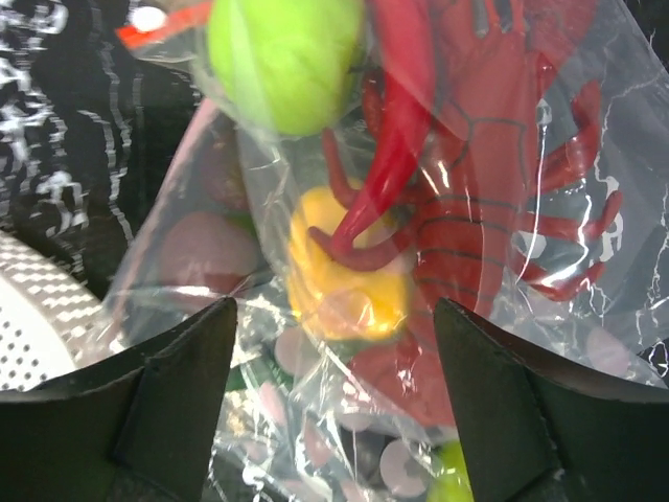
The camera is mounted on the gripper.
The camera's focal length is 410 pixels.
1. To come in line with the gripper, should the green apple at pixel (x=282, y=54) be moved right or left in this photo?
right
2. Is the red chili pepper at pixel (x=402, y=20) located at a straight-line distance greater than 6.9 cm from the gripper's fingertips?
yes
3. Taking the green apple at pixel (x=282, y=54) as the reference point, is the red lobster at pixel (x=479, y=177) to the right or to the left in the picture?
right
